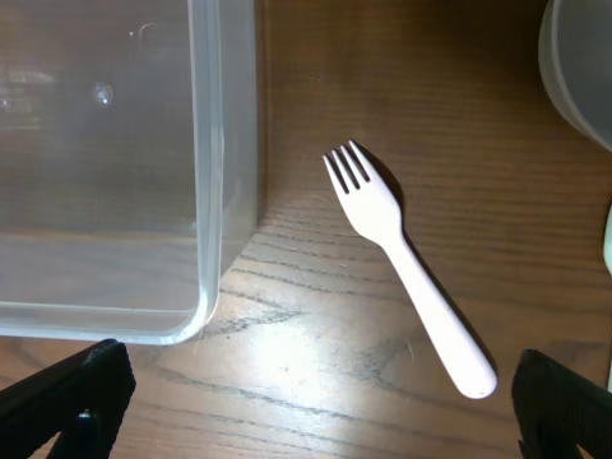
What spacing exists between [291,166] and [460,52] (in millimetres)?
101

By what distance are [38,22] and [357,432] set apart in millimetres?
295

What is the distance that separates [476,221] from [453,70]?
77 mm

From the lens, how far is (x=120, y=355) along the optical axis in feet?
0.306

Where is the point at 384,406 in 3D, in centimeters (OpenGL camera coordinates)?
(4.7, -10.4, -24.3)

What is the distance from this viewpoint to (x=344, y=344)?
23.9 cm

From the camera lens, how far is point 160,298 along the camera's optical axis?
250 mm

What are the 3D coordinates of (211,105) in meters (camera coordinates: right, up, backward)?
(-0.050, 0.065, -0.218)

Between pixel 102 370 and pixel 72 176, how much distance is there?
0.191m

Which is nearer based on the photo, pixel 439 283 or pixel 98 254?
pixel 439 283

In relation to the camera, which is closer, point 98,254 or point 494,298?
point 494,298

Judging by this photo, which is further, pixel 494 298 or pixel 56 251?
pixel 56 251

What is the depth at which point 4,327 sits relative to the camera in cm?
15.6

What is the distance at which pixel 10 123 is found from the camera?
239 mm

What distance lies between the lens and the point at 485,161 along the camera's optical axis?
206 mm

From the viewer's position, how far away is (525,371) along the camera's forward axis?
89mm

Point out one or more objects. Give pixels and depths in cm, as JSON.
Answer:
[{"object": "white fork", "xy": [409, 270], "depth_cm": 22.3}]

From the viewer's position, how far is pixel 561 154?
0.200 m
